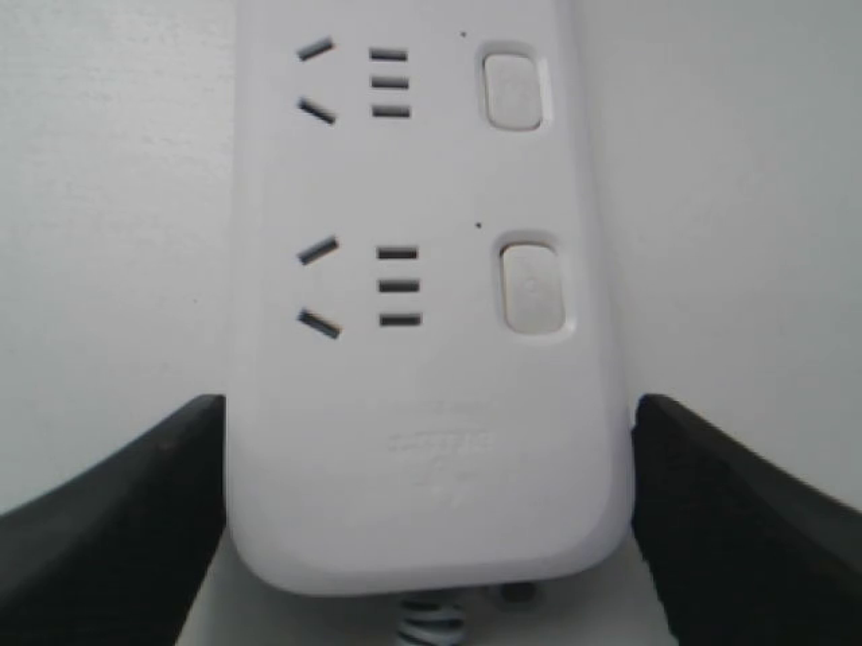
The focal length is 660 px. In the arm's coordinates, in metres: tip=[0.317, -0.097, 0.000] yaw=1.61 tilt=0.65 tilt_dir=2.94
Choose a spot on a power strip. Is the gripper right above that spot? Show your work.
Power strip: pixel (428, 420)
Going straight down, the gripper lands at: (437, 469)
Offset right in the image ≈ -0.004 m
Offset up in the image ≈ 0.008 m
Image right, in the arm's axes = (cos(yaw), sin(yaw)) = (cos(1.61), sin(1.61)) = (-0.039, 0.999)
Image up, in the arm's axes = (-sin(yaw), cos(yaw)) = (-0.999, -0.039)
Move = offset right × image right + offset up × image up = -0.004 × (-0.039, 0.999) + 0.008 × (-0.999, -0.039) = (-0.008, -0.004) m
Goal = tip + move = (0.317, -0.097) + (-0.008, -0.004) = (0.309, -0.101) m
Distance to move = √((-0.008)² + (-0.004)²) = 0.009 m
Lined up (within 0.02 m)? 0.009 < 0.02, so yes
